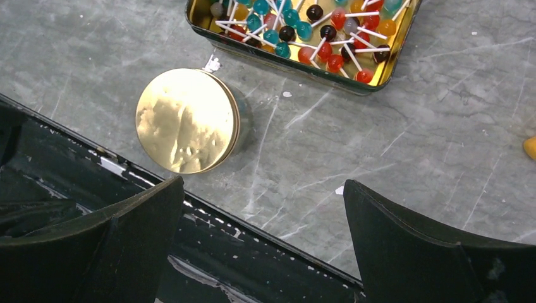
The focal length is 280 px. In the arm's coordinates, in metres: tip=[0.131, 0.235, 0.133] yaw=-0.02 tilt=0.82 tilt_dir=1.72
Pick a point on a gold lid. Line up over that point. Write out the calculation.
Gold lid: pixel (186, 112)
Where the gripper would land: (289, 161)
Error right in the picture: about -0.072 m
Error up in the picture: about 0.045 m
Picture right, in the arm's axes = (cos(yaw), sin(yaw)) = (cos(-0.02), sin(-0.02)) = (1.000, -0.020)
Picture up, in the arm's axes = (-sin(yaw), cos(yaw)) = (0.020, 1.000)
Move = error right * picture right + error up * picture up = -0.072 * (1.000, -0.020) + 0.045 * (0.020, 1.000) = (-0.071, 0.046) m
Goal = tip + move = (0.131, 0.235) + (-0.071, 0.046) = (0.060, 0.281) m
Distance to move = sqrt((-0.071)^2 + 0.046^2) = 0.085 m
Already lined up (within 0.02 m)? 0.085 >= 0.02, so no
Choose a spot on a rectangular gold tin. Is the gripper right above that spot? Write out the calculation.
Rectangular gold tin: pixel (200, 18)
Where the gripper would land: (289, 161)
Error right in the picture: about -0.075 m
Error up in the picture: about 0.127 m
Picture right, in the arm's axes = (cos(yaw), sin(yaw)) = (cos(-0.02), sin(-0.02)) = (1.000, -0.020)
Picture up, in the arm's axes = (-sin(yaw), cos(yaw)) = (0.020, 1.000)
Move = error right * picture right + error up * picture up = -0.075 * (1.000, -0.020) + 0.127 * (0.020, 1.000) = (-0.072, 0.129) m
Goal = tip + move = (0.131, 0.235) + (-0.072, 0.129) = (0.059, 0.364) m
Distance to move = sqrt((-0.072)^2 + 0.129^2) = 0.148 m
Lined up (within 0.02 m)? 0.148 >= 0.02, so no
